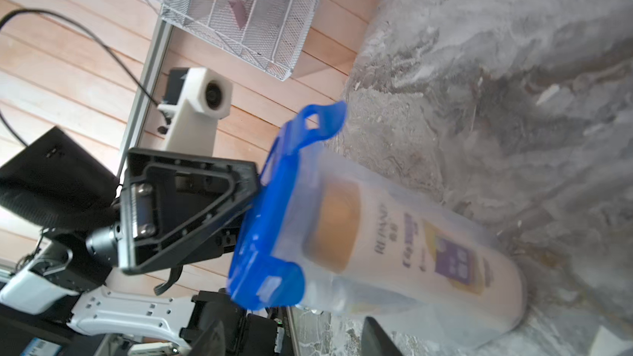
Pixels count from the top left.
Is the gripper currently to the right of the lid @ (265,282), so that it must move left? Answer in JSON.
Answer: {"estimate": true}
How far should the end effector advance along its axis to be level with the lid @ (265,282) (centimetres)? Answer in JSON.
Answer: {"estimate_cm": 1.0}
